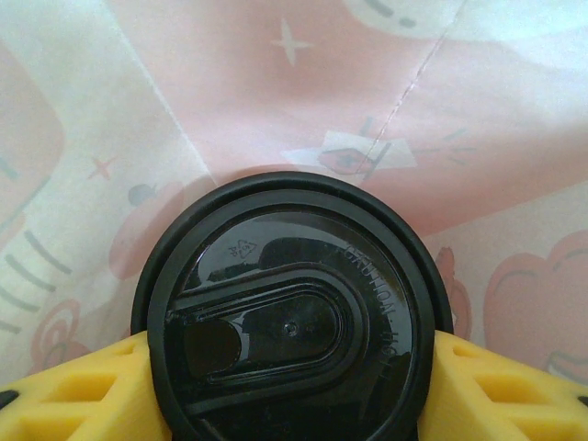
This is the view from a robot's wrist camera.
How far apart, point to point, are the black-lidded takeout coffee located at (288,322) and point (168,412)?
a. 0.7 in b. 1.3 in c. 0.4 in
b. 1.3 in
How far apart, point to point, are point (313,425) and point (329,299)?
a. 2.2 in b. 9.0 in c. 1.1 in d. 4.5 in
c. 1.1 in
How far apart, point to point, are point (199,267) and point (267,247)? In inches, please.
0.7 in
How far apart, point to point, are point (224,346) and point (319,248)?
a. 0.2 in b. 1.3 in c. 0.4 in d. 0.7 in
b. 1.3 in
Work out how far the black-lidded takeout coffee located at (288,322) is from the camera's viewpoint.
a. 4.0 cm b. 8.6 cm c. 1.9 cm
b. 8.6 cm
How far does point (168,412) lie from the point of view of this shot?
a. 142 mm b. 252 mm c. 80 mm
c. 80 mm
